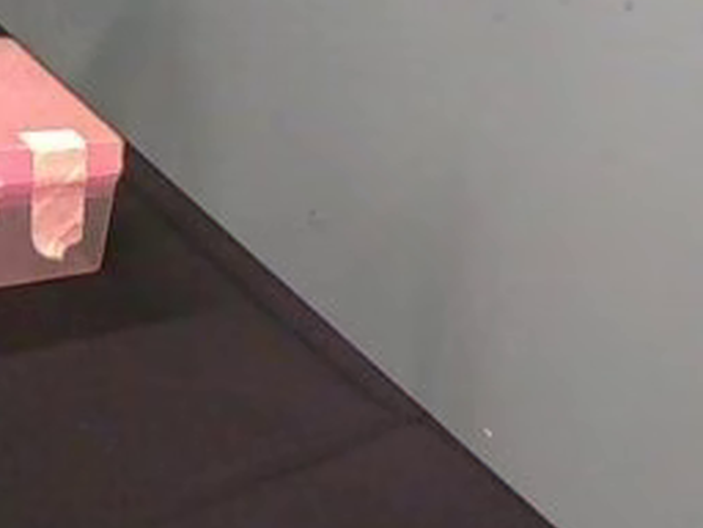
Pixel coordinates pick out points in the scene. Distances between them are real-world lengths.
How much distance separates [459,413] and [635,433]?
17.9cm

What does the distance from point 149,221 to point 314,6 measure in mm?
515

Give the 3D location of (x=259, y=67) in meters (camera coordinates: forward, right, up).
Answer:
(1.010, -0.078, 0.171)

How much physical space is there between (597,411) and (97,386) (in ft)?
1.650

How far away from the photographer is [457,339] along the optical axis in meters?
0.892

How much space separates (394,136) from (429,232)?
83 millimetres

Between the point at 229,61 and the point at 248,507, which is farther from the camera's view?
the point at 229,61

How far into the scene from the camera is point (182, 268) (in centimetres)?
44.4

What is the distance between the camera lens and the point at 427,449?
1.259 ft

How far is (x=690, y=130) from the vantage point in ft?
2.285

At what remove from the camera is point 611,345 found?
30.48 inches

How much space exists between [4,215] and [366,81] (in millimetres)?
555

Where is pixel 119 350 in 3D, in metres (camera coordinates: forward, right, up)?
(0.391, -0.080, -0.031)

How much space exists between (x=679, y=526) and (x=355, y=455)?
0.466 metres

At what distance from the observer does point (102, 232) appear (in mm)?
418

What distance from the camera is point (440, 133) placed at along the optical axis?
861 mm

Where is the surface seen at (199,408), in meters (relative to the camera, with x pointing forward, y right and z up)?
(0.375, -0.051, -0.050)

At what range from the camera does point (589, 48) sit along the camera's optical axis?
0.744 m

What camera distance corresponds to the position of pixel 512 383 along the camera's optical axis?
2.807ft
